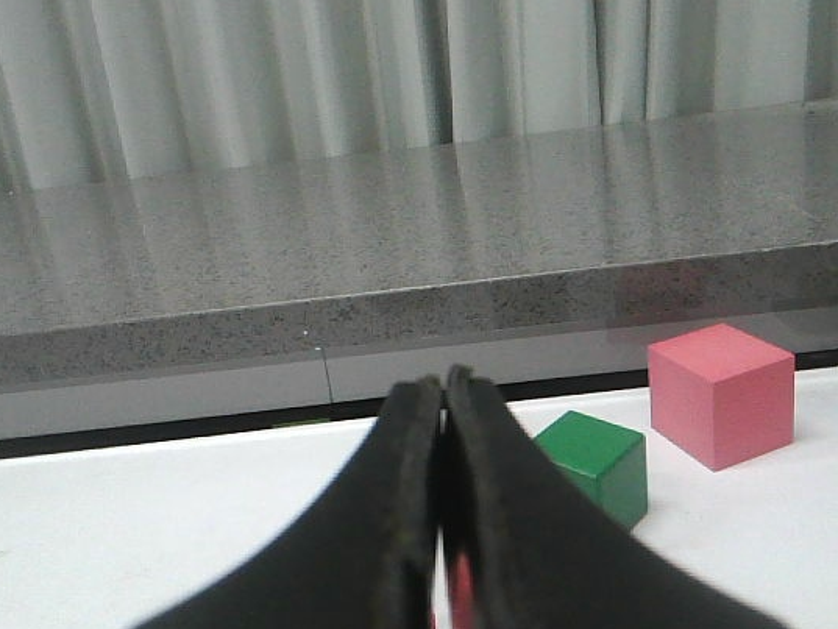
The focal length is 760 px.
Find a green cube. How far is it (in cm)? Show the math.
Pixel: (601, 454)
Endpoints: (562, 416), (646, 494)
Size in pixels = sqrt((646 - 562)^2 + (494 - 416)^2) = 115 px
True size ≈ 6.0 cm
Depth = focal length * true size / size in pixels = 760 * 6.0 / 115 = 39.7 cm
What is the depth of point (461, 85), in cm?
106.6
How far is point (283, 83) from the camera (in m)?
1.12
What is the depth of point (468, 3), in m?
1.04
